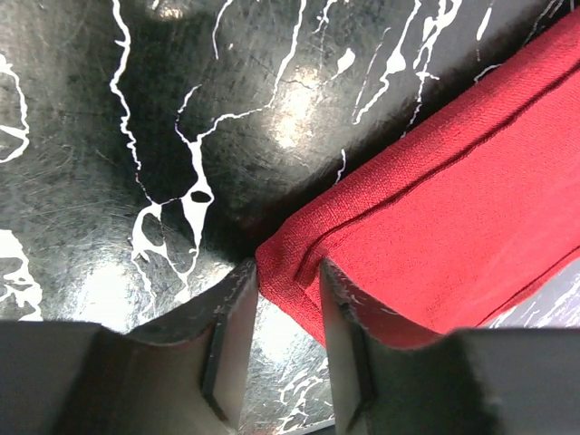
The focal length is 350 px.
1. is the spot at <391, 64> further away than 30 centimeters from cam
no
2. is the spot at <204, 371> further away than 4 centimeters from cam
yes
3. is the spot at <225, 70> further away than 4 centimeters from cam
yes
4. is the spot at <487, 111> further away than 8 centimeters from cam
yes
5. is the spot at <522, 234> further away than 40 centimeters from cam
no
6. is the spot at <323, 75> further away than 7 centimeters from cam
yes
